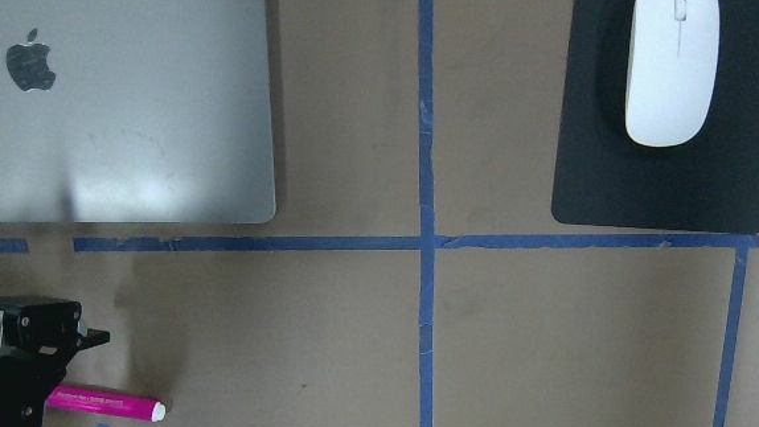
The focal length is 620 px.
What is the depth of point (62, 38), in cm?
39.0
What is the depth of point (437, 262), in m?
0.450
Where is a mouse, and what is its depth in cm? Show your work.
Pixel: (675, 41)
Edge pixels: (628, 64), (716, 70)
Span in pixels = √((716 - 628)² + (70 - 64)²) = 88 px
Physical span ≈ 6.0 cm
Depth = focal length × physical span / span in pixels = 620 × 6.0 / 88 = 42.3 cm
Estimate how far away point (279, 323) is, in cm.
45.4
